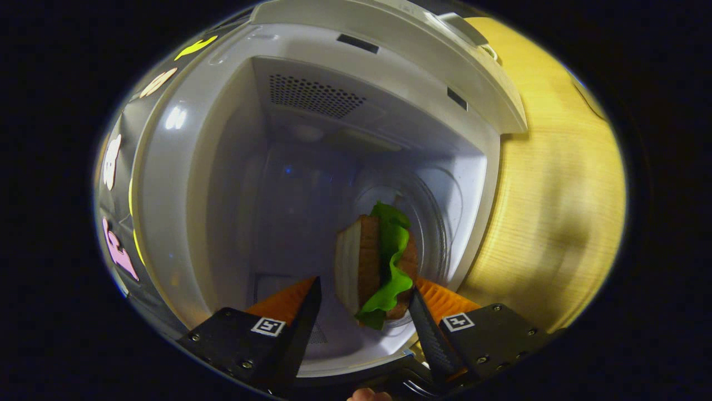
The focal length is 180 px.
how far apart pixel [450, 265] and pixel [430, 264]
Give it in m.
0.021 m.
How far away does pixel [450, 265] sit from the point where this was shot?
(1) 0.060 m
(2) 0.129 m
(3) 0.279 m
(2)
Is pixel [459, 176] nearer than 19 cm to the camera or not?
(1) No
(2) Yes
(2)
